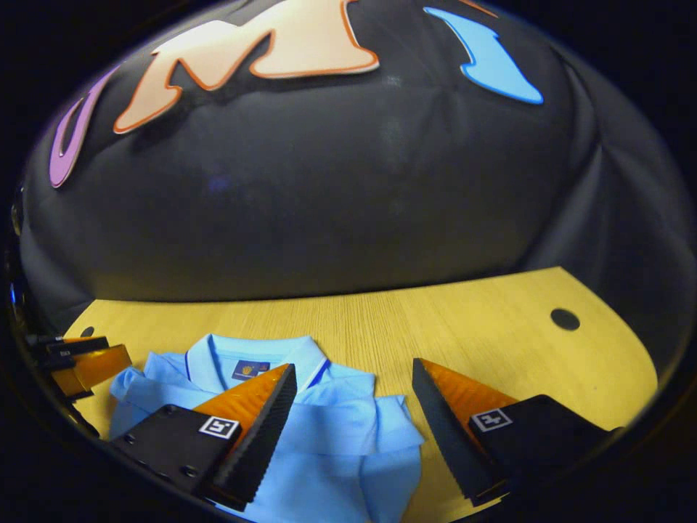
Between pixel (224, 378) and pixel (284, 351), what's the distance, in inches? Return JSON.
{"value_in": 3}

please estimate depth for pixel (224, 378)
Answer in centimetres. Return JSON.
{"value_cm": 19}

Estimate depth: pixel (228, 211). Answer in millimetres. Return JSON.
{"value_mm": 244}

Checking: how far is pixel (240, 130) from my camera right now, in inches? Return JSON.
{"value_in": 8}

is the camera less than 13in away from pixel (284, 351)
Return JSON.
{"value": true}

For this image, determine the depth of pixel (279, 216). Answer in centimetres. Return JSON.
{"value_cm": 26}

